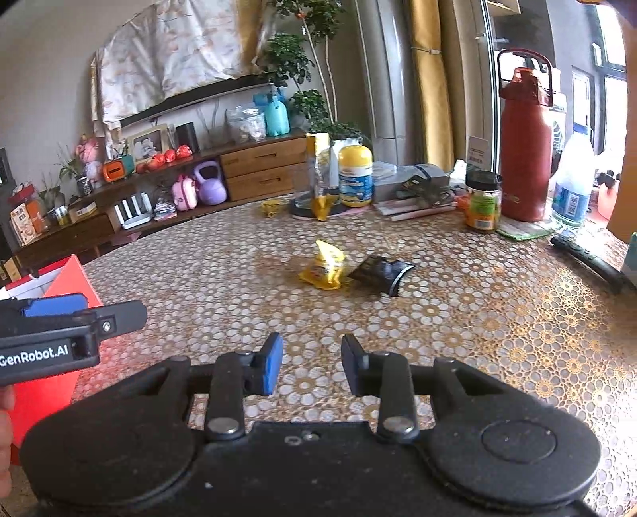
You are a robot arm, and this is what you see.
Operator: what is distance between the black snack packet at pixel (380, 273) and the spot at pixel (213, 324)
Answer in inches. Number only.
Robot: 7.7
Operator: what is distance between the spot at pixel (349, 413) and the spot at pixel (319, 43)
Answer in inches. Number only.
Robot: 71.1
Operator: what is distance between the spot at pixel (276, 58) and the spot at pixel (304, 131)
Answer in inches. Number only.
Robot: 18.4
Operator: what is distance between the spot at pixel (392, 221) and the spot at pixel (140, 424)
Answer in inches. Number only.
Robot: 18.3
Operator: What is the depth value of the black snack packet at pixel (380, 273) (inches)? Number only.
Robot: 12.5
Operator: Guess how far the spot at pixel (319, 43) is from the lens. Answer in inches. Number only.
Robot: 52.5
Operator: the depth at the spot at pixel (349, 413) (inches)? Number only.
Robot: 8.4
